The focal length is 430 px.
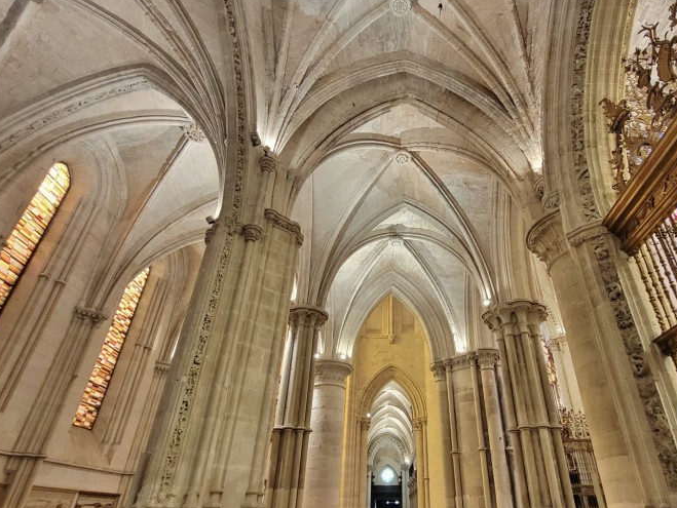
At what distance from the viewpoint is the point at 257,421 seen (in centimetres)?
576

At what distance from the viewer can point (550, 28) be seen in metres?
5.74

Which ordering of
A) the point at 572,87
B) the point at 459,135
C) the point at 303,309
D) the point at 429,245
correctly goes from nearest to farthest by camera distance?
the point at 572,87 < the point at 459,135 < the point at 303,309 < the point at 429,245

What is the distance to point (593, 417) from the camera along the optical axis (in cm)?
440

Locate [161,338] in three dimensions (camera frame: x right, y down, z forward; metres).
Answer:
(-5.77, 2.84, 15.45)

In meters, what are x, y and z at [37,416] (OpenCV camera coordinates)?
(-6.66, 3.68, 10.77)

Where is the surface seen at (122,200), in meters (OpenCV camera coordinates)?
(-5.82, -1.48, 12.91)

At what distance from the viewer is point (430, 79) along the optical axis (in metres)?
8.64

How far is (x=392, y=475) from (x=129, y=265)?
116ft

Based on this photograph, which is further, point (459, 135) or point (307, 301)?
point (307, 301)

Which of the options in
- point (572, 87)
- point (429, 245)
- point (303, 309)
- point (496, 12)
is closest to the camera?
point (572, 87)

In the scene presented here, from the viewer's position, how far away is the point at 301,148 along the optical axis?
8.20 meters

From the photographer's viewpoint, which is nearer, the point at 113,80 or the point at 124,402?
the point at 113,80

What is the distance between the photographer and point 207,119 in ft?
27.4

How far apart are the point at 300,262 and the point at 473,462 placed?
6864mm

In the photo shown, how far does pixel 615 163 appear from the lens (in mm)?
4498

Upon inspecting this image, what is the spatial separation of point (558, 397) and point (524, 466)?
34.3 ft

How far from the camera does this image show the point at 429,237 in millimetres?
13024

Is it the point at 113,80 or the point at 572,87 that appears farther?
the point at 113,80

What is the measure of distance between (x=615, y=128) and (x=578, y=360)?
8.95 ft

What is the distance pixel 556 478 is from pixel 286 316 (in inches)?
229

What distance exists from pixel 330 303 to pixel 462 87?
876 cm

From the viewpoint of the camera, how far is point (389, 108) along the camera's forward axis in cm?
912
